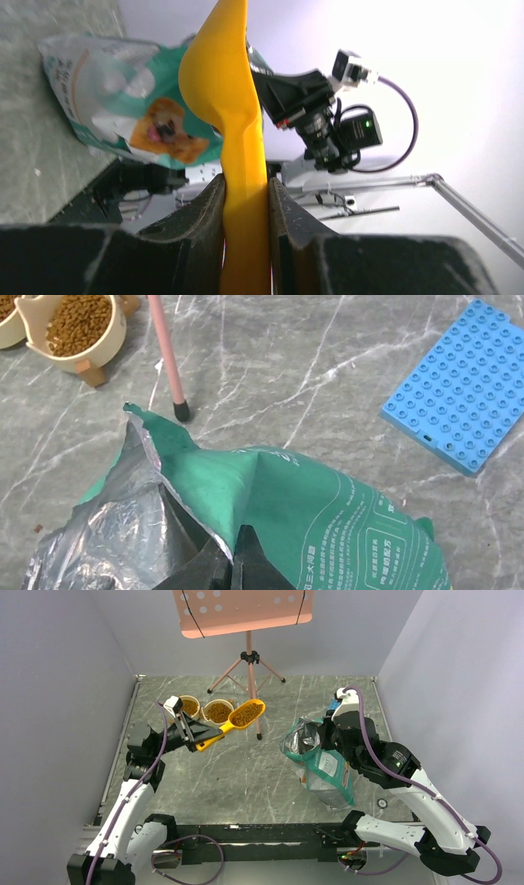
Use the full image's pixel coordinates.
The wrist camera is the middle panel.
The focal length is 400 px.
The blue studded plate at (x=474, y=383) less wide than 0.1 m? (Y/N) N.
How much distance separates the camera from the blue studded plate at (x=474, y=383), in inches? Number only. 18.3
